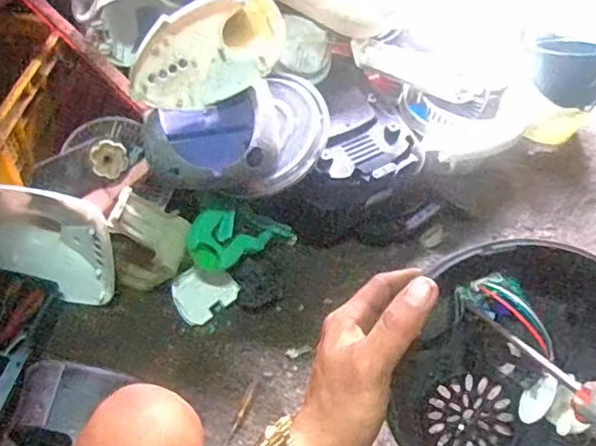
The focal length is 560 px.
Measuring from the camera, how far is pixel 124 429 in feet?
1.27

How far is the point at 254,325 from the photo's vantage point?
1009 mm

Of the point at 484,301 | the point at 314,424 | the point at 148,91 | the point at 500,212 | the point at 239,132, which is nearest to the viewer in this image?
the point at 314,424

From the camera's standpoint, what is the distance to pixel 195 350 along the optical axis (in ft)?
3.10

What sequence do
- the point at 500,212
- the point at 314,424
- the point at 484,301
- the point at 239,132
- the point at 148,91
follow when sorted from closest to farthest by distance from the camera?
1. the point at 314,424
2. the point at 484,301
3. the point at 148,91
4. the point at 239,132
5. the point at 500,212

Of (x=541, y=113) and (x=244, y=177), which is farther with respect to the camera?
(x=541, y=113)

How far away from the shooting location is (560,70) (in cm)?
115.3

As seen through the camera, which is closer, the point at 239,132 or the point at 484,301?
the point at 484,301

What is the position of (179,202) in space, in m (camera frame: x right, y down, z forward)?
(-0.201, -0.035, 0.917)

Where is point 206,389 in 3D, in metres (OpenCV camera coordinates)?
(-0.150, 0.267, 0.873)

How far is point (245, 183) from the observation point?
2.831 feet

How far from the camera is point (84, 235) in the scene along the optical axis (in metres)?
0.88

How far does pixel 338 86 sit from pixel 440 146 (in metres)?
0.28

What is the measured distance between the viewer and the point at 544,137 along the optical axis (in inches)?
48.23

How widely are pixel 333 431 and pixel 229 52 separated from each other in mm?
653

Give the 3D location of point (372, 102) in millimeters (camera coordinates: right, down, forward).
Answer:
(127, -214, 1014)

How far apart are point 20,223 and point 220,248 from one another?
13.00 inches

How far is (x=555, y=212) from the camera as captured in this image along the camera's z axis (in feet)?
3.84

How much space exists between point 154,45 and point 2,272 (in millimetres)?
457

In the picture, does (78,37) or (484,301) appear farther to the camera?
(78,37)

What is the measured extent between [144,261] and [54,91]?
325 mm

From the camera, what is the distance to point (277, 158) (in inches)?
34.36

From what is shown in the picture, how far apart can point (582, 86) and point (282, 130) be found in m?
0.64
